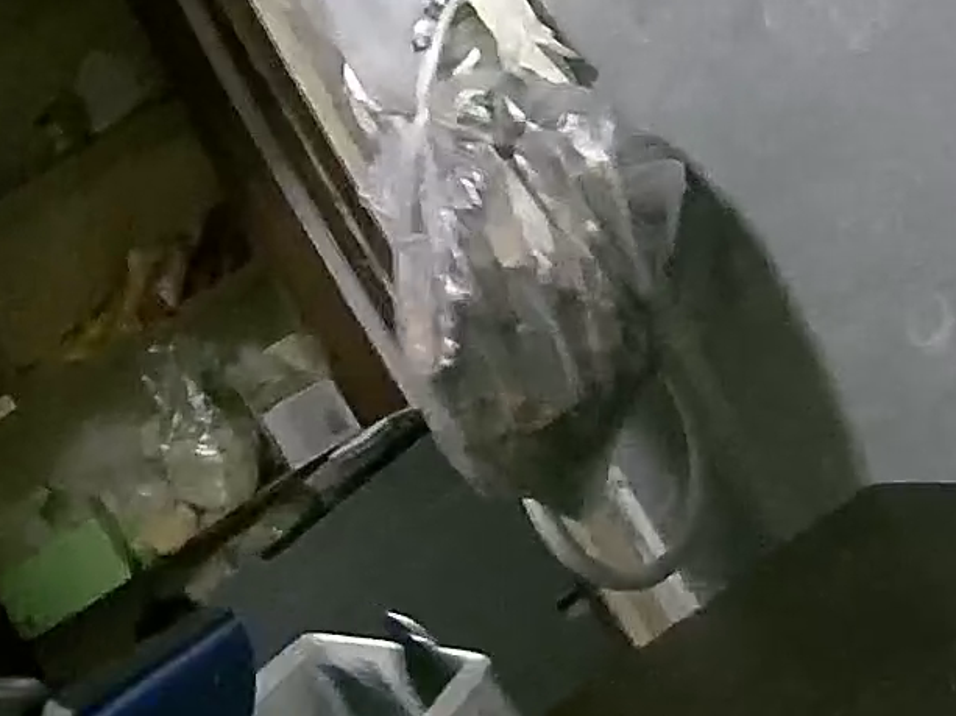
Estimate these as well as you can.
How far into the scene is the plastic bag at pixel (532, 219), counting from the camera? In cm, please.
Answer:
~72.1 cm.
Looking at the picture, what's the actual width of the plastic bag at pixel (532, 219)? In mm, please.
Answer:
~172 mm.
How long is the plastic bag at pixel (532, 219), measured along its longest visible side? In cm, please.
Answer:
~26.7 cm.
